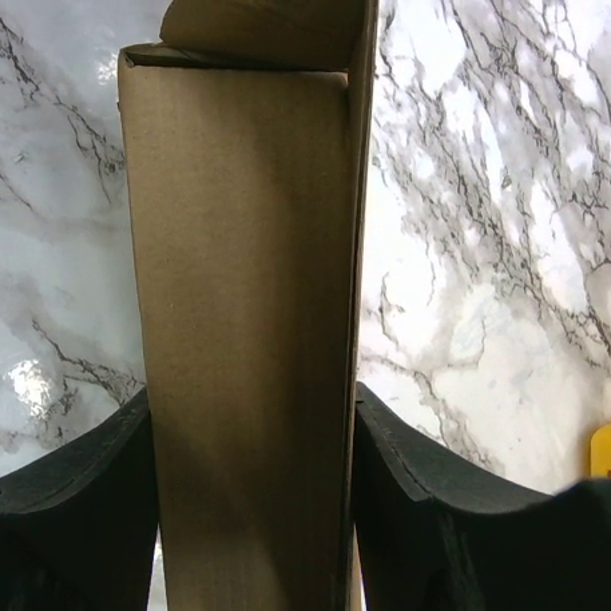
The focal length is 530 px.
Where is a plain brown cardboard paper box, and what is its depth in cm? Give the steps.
Location: (246, 146)
Endpoints: (143, 320), (356, 320)
Size in the image = 356 - 143 = 213 px
Real size ~ 4.6 cm
Depth = focal length * real size / size in the image = 530 * 4.6 / 213 = 11.4 cm
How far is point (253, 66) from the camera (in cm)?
11.2
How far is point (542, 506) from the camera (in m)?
0.04
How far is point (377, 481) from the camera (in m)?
0.09
